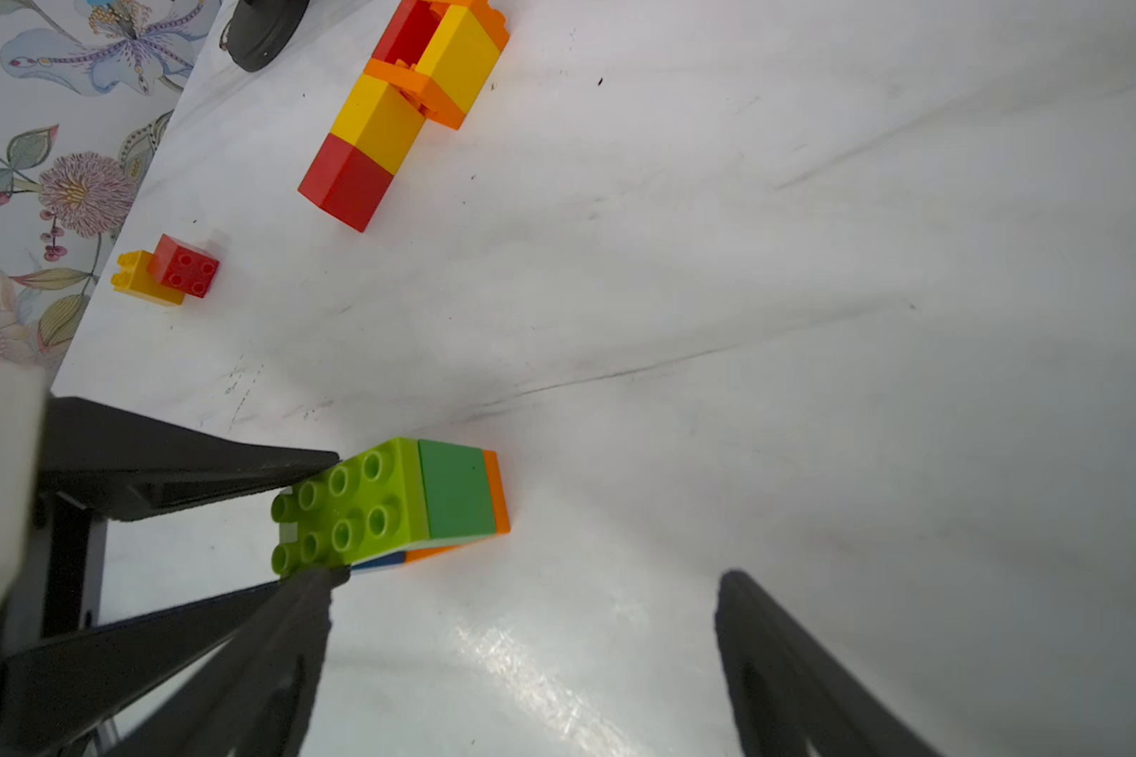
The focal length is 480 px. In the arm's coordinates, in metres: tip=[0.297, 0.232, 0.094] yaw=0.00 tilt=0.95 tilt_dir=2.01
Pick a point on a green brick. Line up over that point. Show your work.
Green brick: pixel (453, 464)
Spot straight below the gripper: (647, 578)
Error right in the picture ≈ -0.053 m
Error up in the picture ≈ 0.034 m
Picture right, in the arm's axes = (cos(yaw), sin(yaw)) = (cos(0.00), sin(0.00)) = (1.000, 0.000)
Picture up, in the arm's axes = (-sin(yaw), cos(yaw)) = (0.000, 1.000)
Move = error right · picture right + error up · picture up = -0.053 · (1.000, 0.000) + 0.034 · (0.000, 1.000) = (-0.053, 0.034) m
Goal = tip + move = (0.297, 0.232) + (-0.053, 0.034) = (0.244, 0.266) m
Length of the move = √((-0.053)² + 0.034²) = 0.063 m
Lined up already (within 0.02 m)? 0.063 ≥ 0.02, so no
